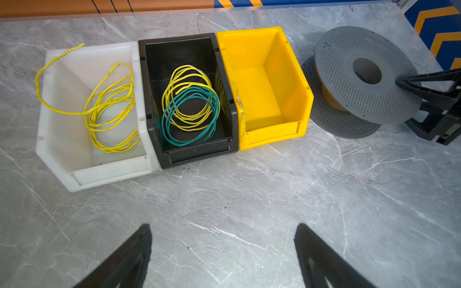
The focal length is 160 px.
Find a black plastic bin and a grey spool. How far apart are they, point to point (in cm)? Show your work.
Black plastic bin: pixel (164, 53), depth ≈ 26.4 cm
Grey spool: pixel (373, 99), depth ≈ 27.1 cm
Gap in the image plane ≈ 35.7 cm
Depth gap = 27.1 − 26.4 = 0.7 cm
Straight-line distance = √(gap in the image plane² + depth gap²) = √(35.7² + 0.7²) = 35.7 cm
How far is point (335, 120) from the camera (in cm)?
32.3
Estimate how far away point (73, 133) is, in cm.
23.1
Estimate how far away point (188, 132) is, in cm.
28.7
